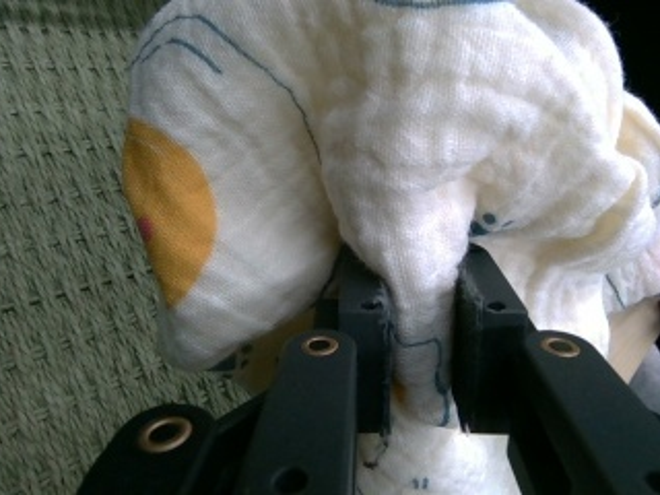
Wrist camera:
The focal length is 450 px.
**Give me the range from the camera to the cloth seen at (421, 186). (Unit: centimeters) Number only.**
8.3

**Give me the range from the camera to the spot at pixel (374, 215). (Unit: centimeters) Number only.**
8.5

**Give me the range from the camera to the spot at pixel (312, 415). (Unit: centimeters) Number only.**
5.7

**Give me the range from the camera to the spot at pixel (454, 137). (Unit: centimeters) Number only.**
8.0

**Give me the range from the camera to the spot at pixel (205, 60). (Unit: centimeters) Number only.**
8.7

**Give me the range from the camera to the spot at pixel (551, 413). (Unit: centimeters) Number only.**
5.9

